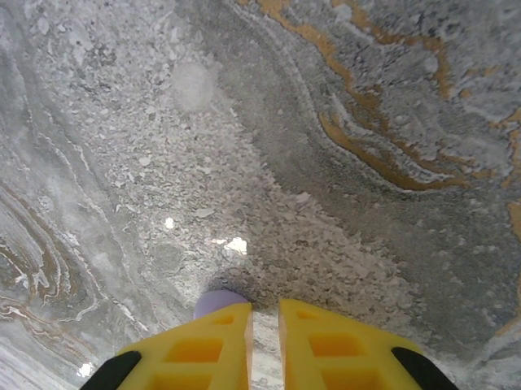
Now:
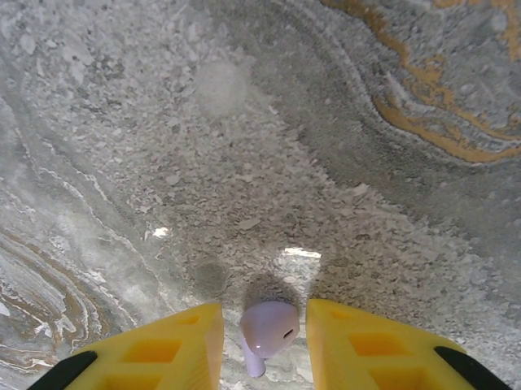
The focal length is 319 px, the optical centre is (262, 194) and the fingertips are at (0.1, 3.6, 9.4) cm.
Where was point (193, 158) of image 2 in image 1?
[163, 145]
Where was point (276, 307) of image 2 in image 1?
[226, 297]
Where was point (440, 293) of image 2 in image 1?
[368, 311]
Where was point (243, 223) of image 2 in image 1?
[199, 211]
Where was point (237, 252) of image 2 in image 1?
[192, 237]
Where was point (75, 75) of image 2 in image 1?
[76, 57]
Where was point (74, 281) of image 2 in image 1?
[53, 240]
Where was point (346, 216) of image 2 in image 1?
[288, 220]
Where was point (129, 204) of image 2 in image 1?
[106, 177]
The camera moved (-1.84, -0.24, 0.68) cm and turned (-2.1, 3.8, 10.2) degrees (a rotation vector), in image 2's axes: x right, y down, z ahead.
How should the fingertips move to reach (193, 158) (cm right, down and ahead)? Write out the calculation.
Same point in image 1: (163, 145)
Lens distortion: small
Corrected for the turn = (163, 145) rotated by (2.1, -3.8, -10.2) degrees = (130, 153)
Shift in x = 130 - 193 = -63 px
Pixels from centre = 130 - 262 = -132 px
Depth = (focal length · move right - pixels from centre · move ahead) / shift = (319 · (-1.84) - (-132) · 0.68) / (-63) = (-586.96 - (-89.76)) / (-63) = -497.2 / (-63) = 7.9 cm
Right of the camera = (x - centre x) · depth / focal length = (193 - 262) · 7.9 / 319 = -1.7 cm
Down from the camera = (y - centre y) · depth / focal length = (158 - 194) · 7.9 / 319 = -0.9 cm
Offset = (right, down, depth) - fingertips = (-1.7, -0.9, 7.9) - (0.1, 3.6, 9.4) = (-1.8, -4.5, -1.5) cm
If I closed now, would that point be between the fingertips? no
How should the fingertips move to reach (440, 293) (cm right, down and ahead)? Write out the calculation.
Same point in image 1: (368, 311)
Lens distortion: small
Corrected for the turn = (368, 311) rotated by (2.1, -3.8, -10.2) degrees = (361, 278)
Shift in x = 361 - 440 = -79 px
Pixels from centre = 361 - 262 = 99 px
Depth = (focal length · move right - pixels from centre · move ahead) / shift = (319 · (-1.84) - 99 · 0.68) / (-79) = (-586.96 - 67.32) / (-79) = -654.28 / (-79) = 8.3 cm
Right of the camera = (x - centre x) · depth / focal length = (440 - 262) · 8.3 / 319 = 4.6 cm
Down from the camera = (y - centre y) · depth / focal length = (293 - 194) · 8.3 / 319 = 2.6 cm
Offset = (right, down, depth) - fingertips = (4.6, 2.6, 8.3) - (0.1, 3.6, 9.4) = (4.5, -1.0, -1.1) cm
If I closed now, would that point be between the fingertips? maybe
